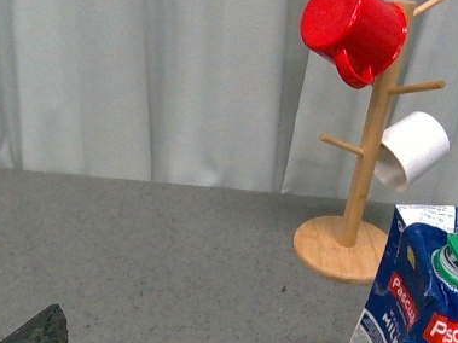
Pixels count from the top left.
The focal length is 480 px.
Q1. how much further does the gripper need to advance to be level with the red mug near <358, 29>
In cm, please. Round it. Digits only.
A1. 36

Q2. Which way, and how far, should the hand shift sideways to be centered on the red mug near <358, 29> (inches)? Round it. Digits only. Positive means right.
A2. 4

